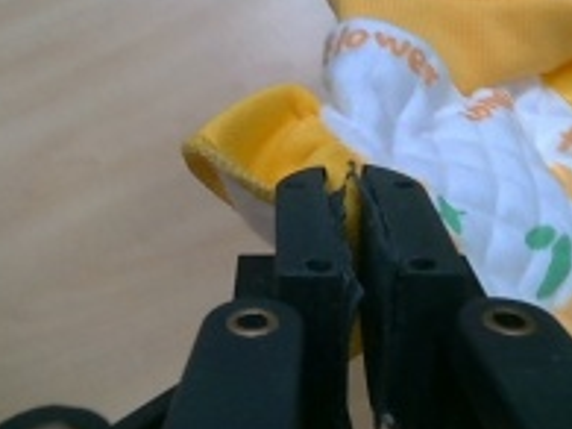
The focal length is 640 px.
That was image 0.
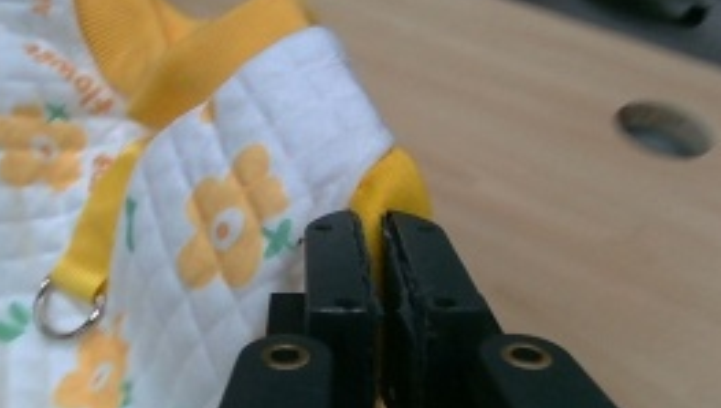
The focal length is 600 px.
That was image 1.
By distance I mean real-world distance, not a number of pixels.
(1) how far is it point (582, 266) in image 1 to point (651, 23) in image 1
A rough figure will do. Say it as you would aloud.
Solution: one thousand one hundred sixty-seven millimetres
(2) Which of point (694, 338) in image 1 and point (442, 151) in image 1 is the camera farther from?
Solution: point (442, 151) in image 1
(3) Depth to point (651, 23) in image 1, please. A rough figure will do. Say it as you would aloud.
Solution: one thousand two hundred thirty millimetres
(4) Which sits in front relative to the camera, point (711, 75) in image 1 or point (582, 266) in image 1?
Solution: point (582, 266) in image 1
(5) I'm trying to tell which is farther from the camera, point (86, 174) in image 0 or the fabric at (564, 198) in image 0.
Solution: point (86, 174) in image 0
